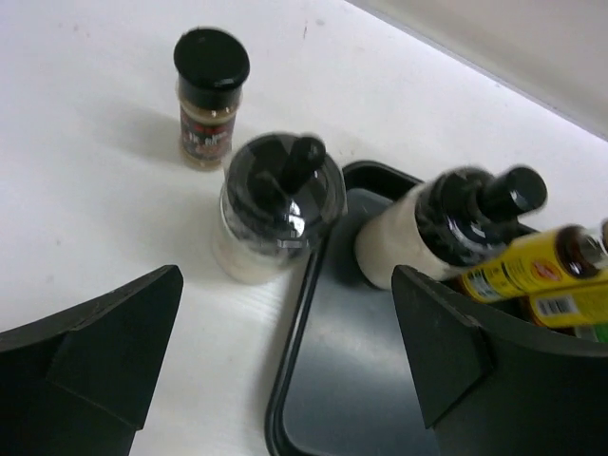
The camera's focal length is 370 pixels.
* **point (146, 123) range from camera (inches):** 11.4
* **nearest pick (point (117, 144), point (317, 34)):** point (117, 144)
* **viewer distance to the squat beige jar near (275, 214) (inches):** 7.0
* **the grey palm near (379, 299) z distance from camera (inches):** not in view
